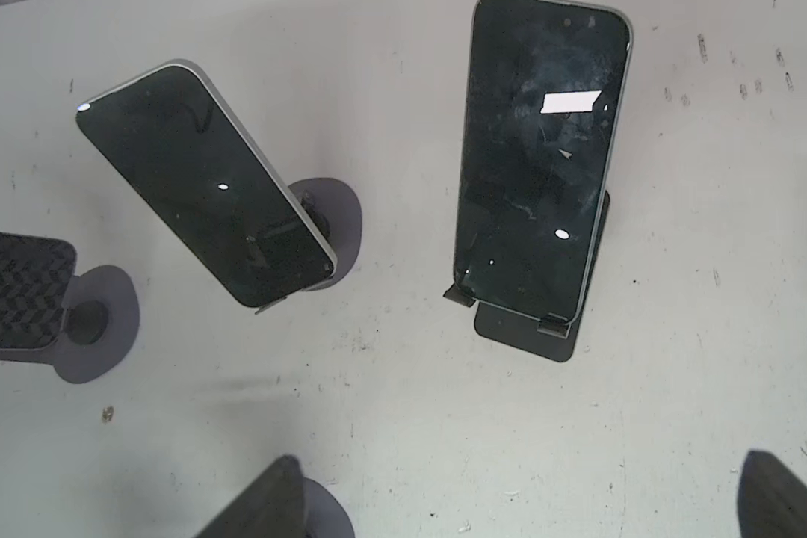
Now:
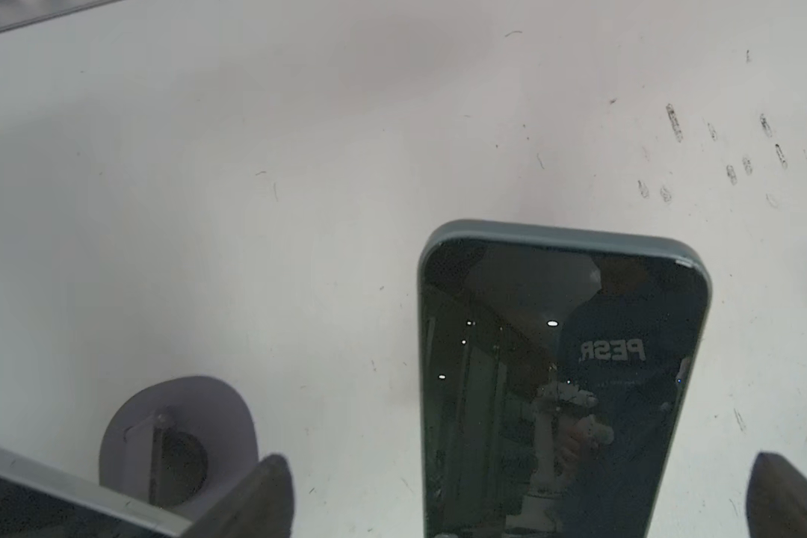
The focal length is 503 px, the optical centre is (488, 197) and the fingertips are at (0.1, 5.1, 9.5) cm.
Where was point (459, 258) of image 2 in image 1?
[491, 16]
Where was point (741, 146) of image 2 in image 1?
[756, 71]
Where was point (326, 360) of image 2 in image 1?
[416, 182]
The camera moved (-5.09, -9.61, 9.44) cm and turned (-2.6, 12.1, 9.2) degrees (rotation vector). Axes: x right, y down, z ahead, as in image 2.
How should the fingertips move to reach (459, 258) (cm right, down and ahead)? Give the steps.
Same point in image 1: (491, 16)
Lens distortion: small, but non-square pixels can throw off triangulation
Depth by eye ≈ 12.5 cm
Right of the camera = (x − centre x) × depth / focal length = (459 − 488) × 12.5 / 503 = -0.7 cm
Down from the camera = (y − centre y) × depth / focal length = (258 − 197) × 12.5 / 503 = 1.5 cm
Offset = (right, down, depth) − fingertips = (-0.7, 1.5, 12.5) − (0.1, 5.1, 9.5) = (-0.8, -3.6, 3.0) cm
If I closed now, would that point be between the fingertips? no
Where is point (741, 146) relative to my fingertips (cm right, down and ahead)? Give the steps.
Same point in image 1: (756, 71)
Lens distortion: small
Corrected for the turn = (756, 71) rotated by (2.6, -12.1, -9.2) degrees = (612, 27)
Parallax in x = 612 − 741 = -129 px
Pixels from centre = 612 − 488 = 124 px
Depth = (focal length × move right − pixels from centre × move ahead) / parallax = (503 × (-5.09) − 124 × 9.44) / (-129) = (-2560.27 − 1170.56) / (-129) = -3730.83 / (-129) = 28.9 cm
Right of the camera = (x − centre x) × depth / focal length = (741 − 488) × 28.9 / 503 = 14.5 cm
Down from the camera = (y − centre y) × depth / focal length = (146 − 197) × 28.9 / 503 = -2.9 cm
Offset = (right, down, depth) − fingertips = (14.5, -2.9, 28.9) − (0.1, 5.1, 9.5) = (14.4, -8.0, 19.4) cm
If I closed now, would that point be between the fingertips? no
